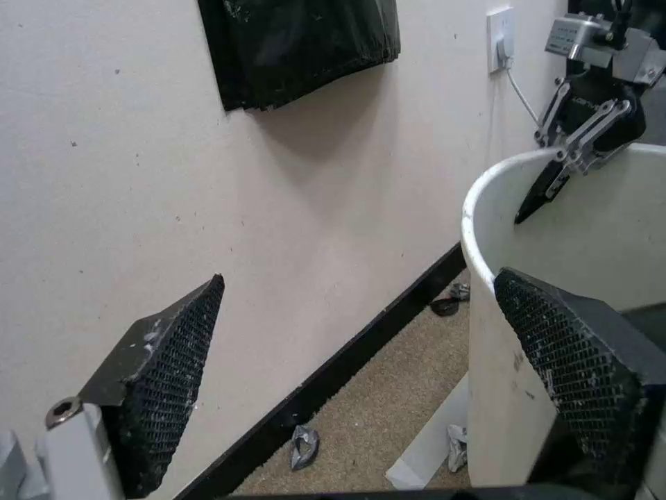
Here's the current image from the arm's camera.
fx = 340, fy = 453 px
Input: How far is it from the spot at pixel x=432, y=355 over to the spot at pixel x=345, y=283? I need it in cm. Reply in plain English.
Output: The estimated distance from the spot at pixel x=345, y=283 to the spot at pixel x=432, y=355 is 19.4 cm.
Input: depth of the spot at pixel x=432, y=355 relative to the spot at pixel x=144, y=54, how much more
I need it in cm. Reply in plain English.
Output: Compared with the spot at pixel x=144, y=54, the spot at pixel x=432, y=355 is farther from the lens by 25.6 cm.
Input: From the camera's point of view, is the spot at pixel x=40, y=146 or the spot at pixel x=345, y=283 farther away? Reply in plain English.
Output: For the spot at pixel x=345, y=283 versus the spot at pixel x=40, y=146, the deeper object is the spot at pixel x=345, y=283.
